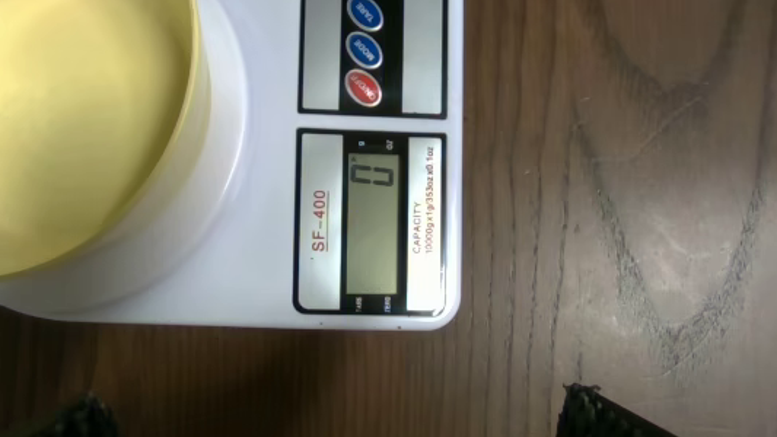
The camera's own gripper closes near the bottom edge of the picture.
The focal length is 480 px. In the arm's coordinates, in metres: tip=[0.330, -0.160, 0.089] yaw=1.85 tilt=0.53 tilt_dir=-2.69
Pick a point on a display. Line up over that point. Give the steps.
Display: at (372, 168)
Where the gripper would land: (359, 353)
Offset right in the picture ~ 0.006 m
Offset up in the picture ~ 0.071 m
Picture right, in the arm's axes = (cos(yaw), sin(yaw)) = (cos(1.85), sin(1.85)) = (-0.276, 0.961)
Picture up, in the arm's axes = (-sin(yaw), cos(yaw)) = (-0.961, -0.276)
Move = offset right * picture right + offset up * picture up = 0.006 * (-0.276, 0.961) + 0.071 * (-0.961, -0.276) = (-0.070, -0.014) m
Goal = tip + move = (0.330, -0.160) + (-0.070, -0.014) = (0.260, -0.174) m
Distance to move = sqrt((-0.070)**2 + (-0.014)**2) = 0.071 m
Already lined up (within 0.02 m)? 0.071 >= 0.02, so no
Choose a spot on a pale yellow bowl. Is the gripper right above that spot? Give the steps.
Pale yellow bowl: at (32, 85)
Where the gripper would land: (359, 353)
Offset right in the picture ~ -0.109 m
Offset up in the picture ~ 0.096 m
Picture right, in the arm's axes = (cos(yaw), sin(yaw)) = (cos(1.85), sin(1.85)) = (-0.276, 0.961)
Picture up, in the arm's axes = (-sin(yaw), cos(yaw)) = (-0.961, -0.276)
Move = offset right * picture right + offset up * picture up = -0.109 * (-0.276, 0.961) + 0.096 * (-0.961, -0.276) = (-0.062, -0.131) m
Goal = tip + move = (0.330, -0.160) + (-0.062, -0.131) = (0.268, -0.291) m
Distance to move = sqrt((-0.062)**2 + (-0.131)**2) = 0.145 m
Lined up (within 0.02 m)? 0.145 >= 0.02, so no
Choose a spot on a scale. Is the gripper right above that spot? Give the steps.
Scale: at (303, 236)
Where the gripper would land: (359, 353)
Offset right in the picture ~ -0.019 m
Offset up in the picture ~ 0.045 m
Picture right, in the arm's axes = (cos(yaw), sin(yaw)) = (cos(1.85), sin(1.85)) = (-0.276, 0.961)
Picture up, in the arm's axes = (-sin(yaw), cos(yaw)) = (-0.961, -0.276)
Move = offset right * picture right + offset up * picture up = -0.019 * (-0.276, 0.961) + 0.045 * (-0.961, -0.276) = (-0.038, -0.031) m
Goal = tip + move = (0.330, -0.160) + (-0.038, -0.031) = (0.292, -0.191) m
Distance to move = sqrt((-0.038)**2 + (-0.031)**2) = 0.049 m
Lined up (within 0.02 m)? 0.049 >= 0.02, so no
